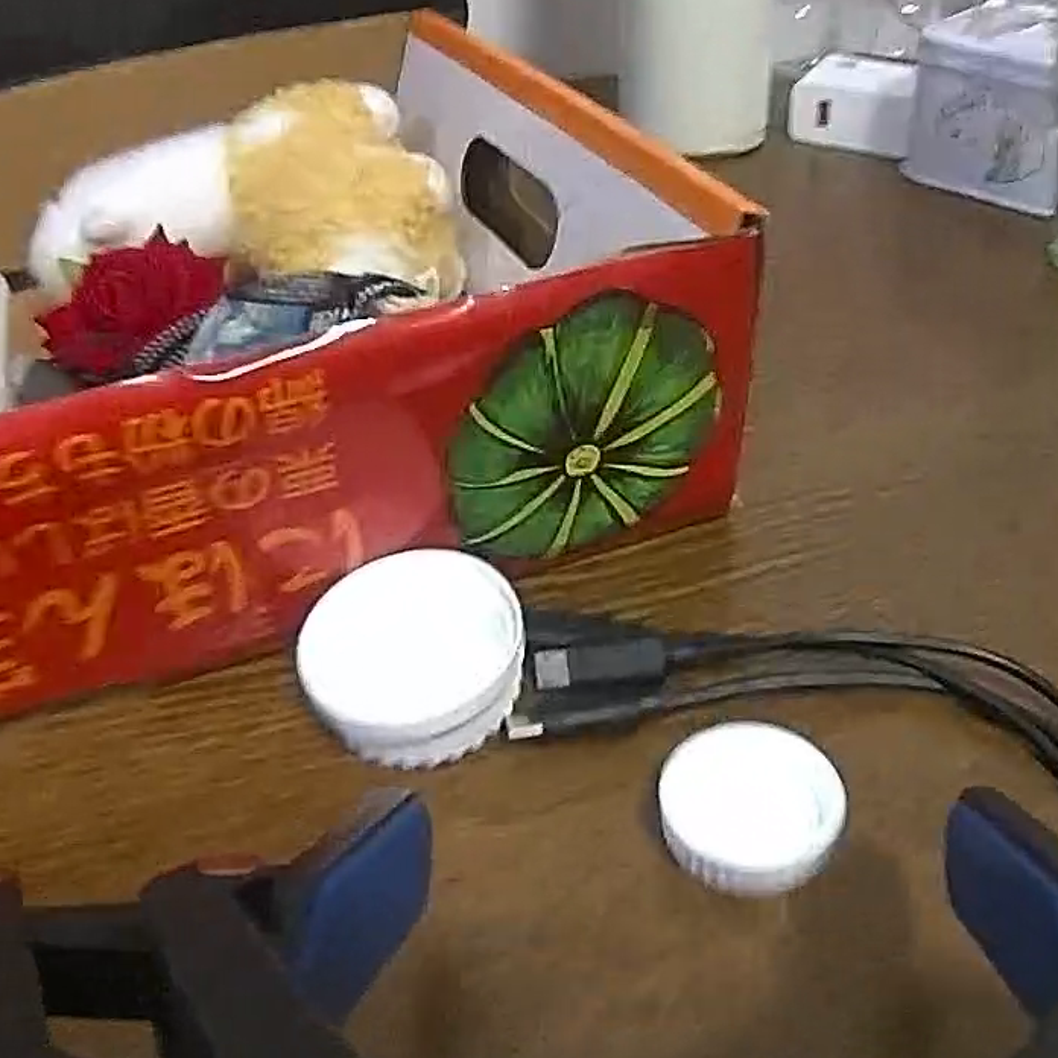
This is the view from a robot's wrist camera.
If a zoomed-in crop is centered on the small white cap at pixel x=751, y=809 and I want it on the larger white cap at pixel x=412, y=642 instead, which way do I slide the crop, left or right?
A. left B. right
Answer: A. left
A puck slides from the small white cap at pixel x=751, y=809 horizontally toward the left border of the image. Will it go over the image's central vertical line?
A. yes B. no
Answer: A. yes
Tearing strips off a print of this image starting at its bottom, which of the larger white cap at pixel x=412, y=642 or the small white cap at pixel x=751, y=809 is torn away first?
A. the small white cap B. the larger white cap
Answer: A. the small white cap
